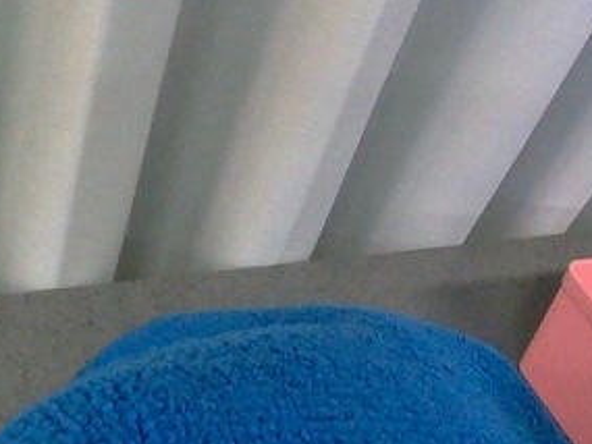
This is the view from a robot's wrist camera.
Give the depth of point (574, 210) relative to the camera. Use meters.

That's 0.791 meters.

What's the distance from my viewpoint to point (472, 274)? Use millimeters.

That's 724 millimeters.

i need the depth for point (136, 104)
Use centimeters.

It's about 49.6 centimeters away.

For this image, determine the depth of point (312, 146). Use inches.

22.2 inches, roughly.

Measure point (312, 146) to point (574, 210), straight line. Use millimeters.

My estimate is 347 millimeters.

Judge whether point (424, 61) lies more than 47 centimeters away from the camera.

yes

